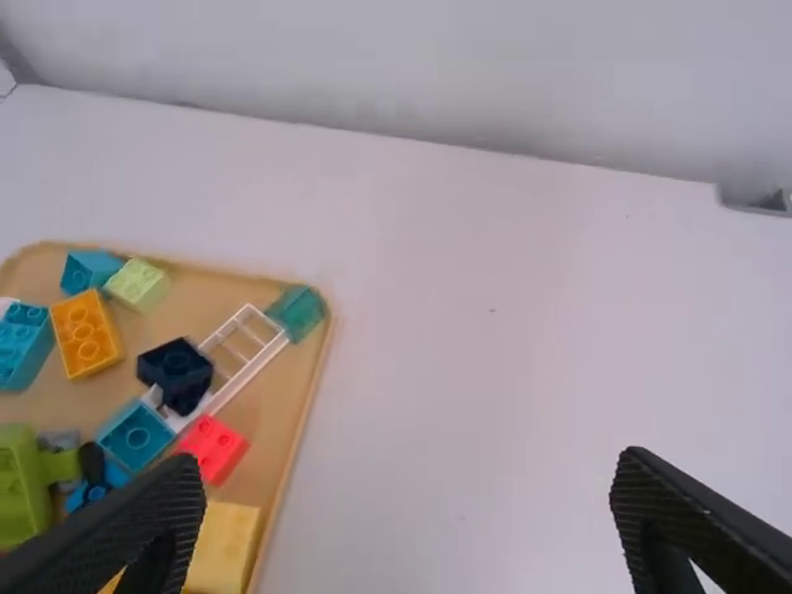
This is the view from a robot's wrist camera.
Taken left-right from the claw, the orange block is located 8.9 inches to the left.
Depth-wise, along the approach, the orange block lies in front of the fingers by 8.8 inches.
